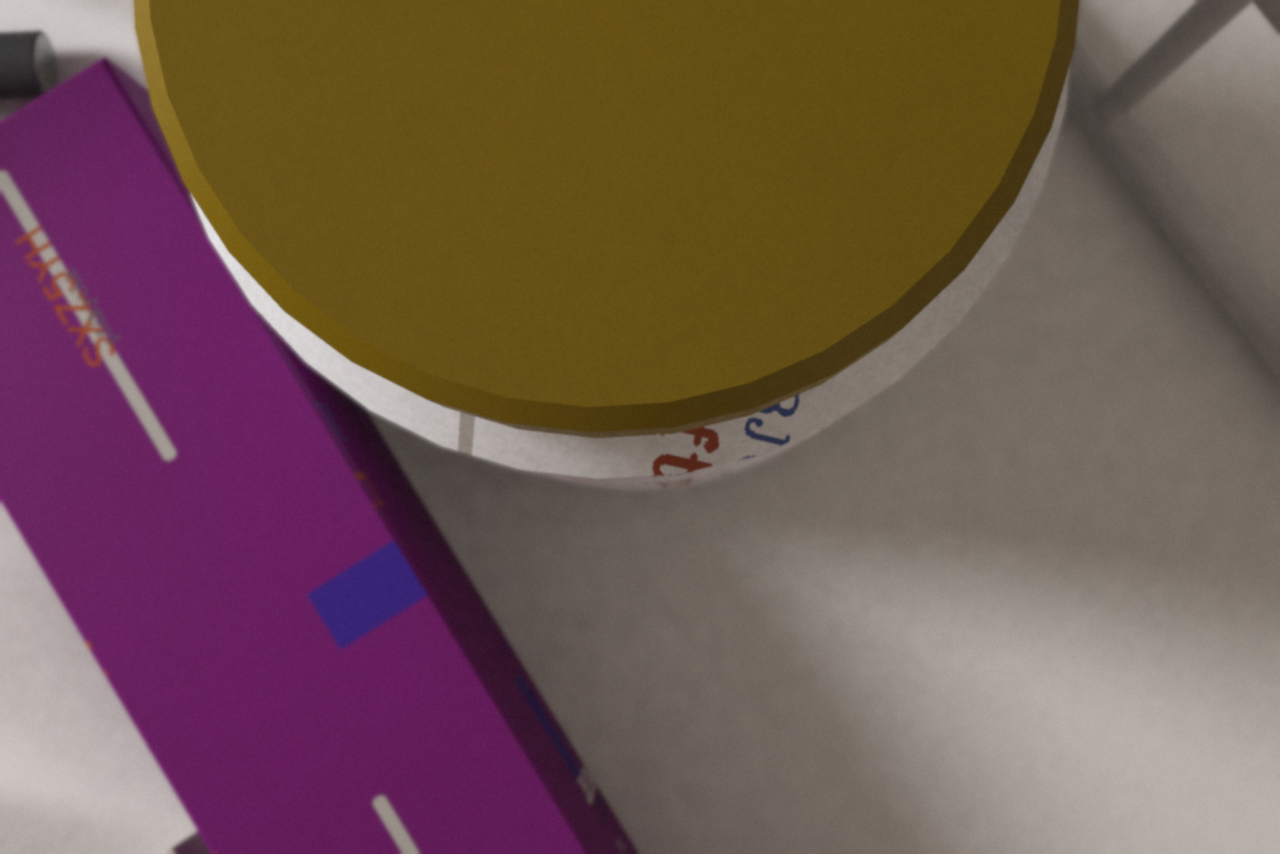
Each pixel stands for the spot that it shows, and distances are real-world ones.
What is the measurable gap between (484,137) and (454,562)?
127 mm

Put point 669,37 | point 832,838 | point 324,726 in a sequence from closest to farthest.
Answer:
point 669,37
point 324,726
point 832,838

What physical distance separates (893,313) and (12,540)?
178 millimetres

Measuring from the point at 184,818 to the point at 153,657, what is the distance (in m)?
0.05

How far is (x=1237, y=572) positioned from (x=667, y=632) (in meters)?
0.09

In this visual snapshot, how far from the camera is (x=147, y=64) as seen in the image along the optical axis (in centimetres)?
13.8

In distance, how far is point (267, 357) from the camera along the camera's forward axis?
0.725ft

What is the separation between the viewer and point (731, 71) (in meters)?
0.14

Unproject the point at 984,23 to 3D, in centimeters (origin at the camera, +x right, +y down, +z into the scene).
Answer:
(2.9, -3.3, 13.5)

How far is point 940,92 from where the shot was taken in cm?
13.5

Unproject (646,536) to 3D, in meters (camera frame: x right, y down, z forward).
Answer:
(0.001, 0.017, 0.259)

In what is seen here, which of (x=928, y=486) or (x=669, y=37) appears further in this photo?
(x=928, y=486)

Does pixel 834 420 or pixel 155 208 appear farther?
pixel 155 208

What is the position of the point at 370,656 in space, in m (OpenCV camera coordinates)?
(-0.036, 0.031, 0.219)

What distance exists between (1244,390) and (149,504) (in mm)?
167

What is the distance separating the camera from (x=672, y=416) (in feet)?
0.44

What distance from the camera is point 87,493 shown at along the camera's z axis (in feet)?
0.72

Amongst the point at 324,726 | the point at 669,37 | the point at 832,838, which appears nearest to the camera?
the point at 669,37

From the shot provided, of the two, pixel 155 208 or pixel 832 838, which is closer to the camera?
pixel 155 208

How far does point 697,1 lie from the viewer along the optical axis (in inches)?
5.34

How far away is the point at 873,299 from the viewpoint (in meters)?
0.13

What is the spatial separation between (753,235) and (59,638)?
17.0 cm

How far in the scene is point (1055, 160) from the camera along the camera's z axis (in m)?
0.26
